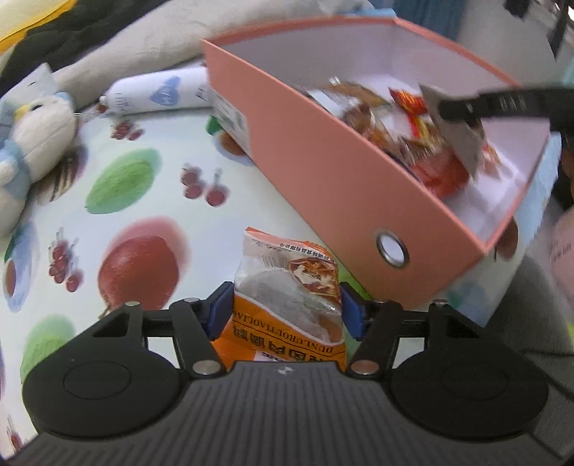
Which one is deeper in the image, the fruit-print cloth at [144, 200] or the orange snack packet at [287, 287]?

The fruit-print cloth.

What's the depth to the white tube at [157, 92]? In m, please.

0.300 m.

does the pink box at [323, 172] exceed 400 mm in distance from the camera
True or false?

False.

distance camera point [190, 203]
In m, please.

0.249 m.

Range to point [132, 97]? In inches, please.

11.9 in.

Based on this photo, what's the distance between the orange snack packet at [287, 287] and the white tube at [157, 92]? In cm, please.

31.9 cm.

